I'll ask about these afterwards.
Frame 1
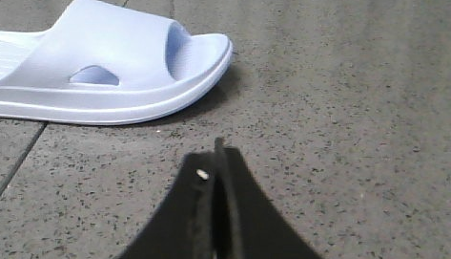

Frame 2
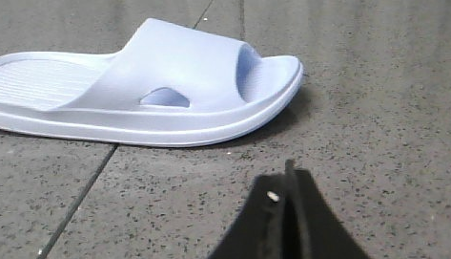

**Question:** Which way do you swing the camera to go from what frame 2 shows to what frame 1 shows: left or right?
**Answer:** right

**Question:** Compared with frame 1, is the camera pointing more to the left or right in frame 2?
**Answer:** left

